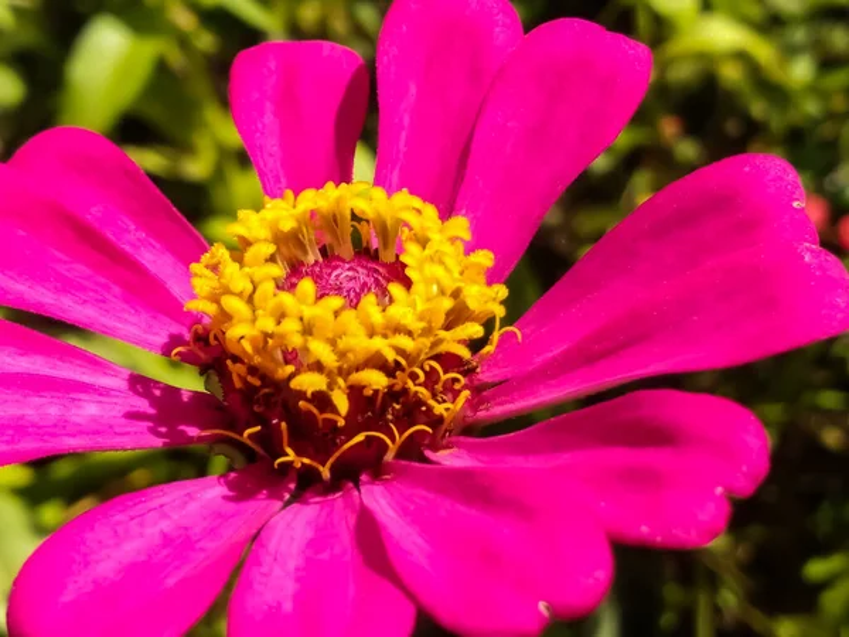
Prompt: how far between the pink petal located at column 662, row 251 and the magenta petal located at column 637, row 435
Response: 1.5 centimetres

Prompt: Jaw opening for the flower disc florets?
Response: 1.7 centimetres

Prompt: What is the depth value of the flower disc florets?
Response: 9.6 centimetres

